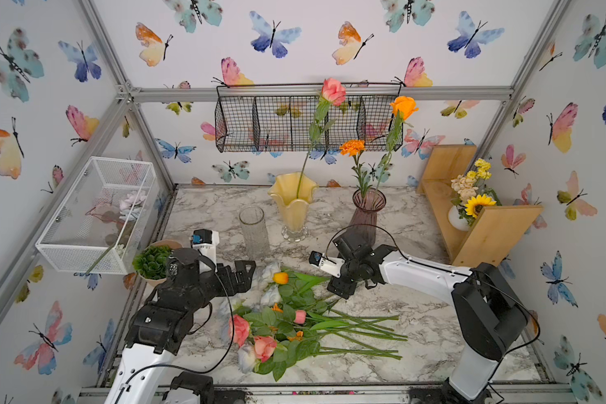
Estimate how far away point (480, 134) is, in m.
1.08
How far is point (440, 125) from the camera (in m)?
1.04
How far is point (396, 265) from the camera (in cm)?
62.1
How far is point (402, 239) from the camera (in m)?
1.08
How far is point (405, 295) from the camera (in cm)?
94.2
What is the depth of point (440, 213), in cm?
105.0
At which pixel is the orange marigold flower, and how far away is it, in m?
(352, 147), 0.843 m
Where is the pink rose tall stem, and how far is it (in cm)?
(334, 92), 81.2 cm
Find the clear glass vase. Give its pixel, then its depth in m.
(252, 217), 0.951 m
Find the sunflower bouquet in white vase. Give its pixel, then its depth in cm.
(469, 199), 83.7 cm
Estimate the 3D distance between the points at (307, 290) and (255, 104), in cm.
59.2
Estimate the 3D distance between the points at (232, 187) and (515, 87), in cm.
102.1
